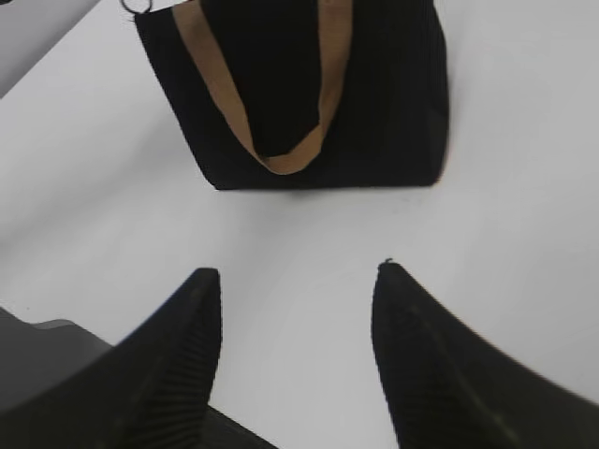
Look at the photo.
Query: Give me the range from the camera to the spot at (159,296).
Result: 476 millimetres
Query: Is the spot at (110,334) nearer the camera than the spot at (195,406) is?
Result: No
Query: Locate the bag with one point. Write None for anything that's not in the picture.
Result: (299,83)
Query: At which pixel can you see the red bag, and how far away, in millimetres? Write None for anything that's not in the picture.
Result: None
